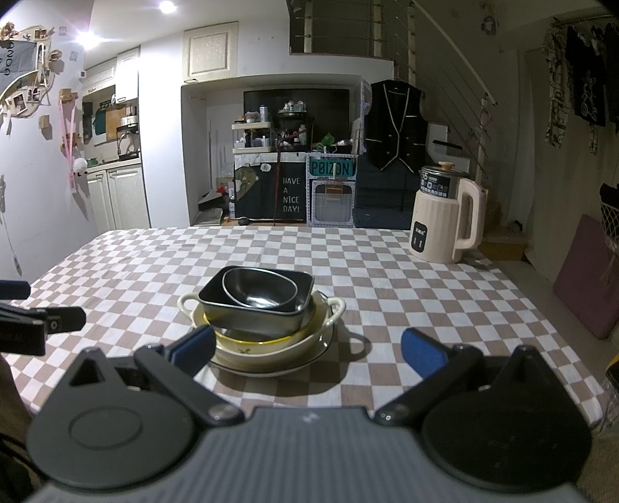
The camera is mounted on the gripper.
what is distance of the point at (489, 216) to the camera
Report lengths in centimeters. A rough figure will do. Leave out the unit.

208

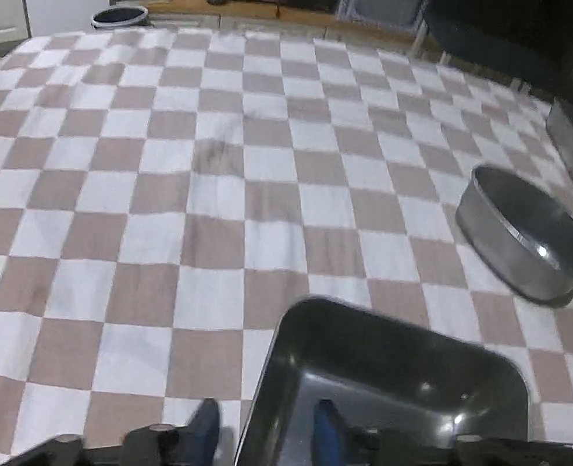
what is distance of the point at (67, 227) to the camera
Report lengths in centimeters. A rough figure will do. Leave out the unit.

23

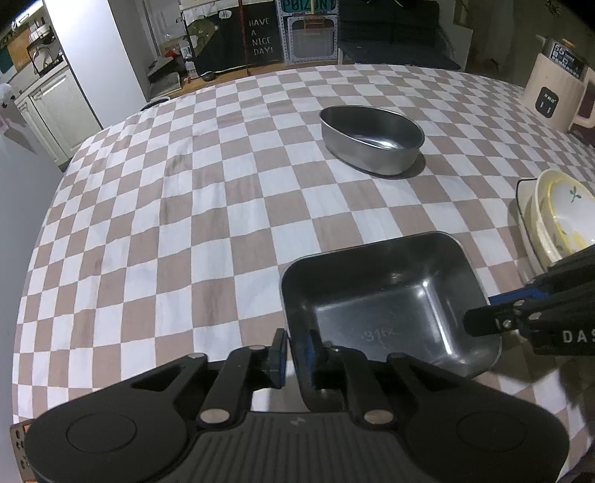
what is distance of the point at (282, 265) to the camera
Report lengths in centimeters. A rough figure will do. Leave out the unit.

22

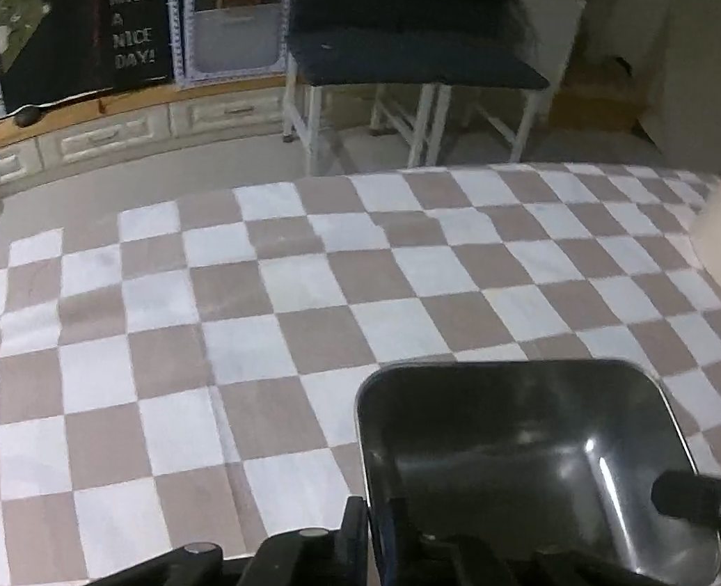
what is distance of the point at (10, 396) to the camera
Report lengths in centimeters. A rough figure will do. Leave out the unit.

20

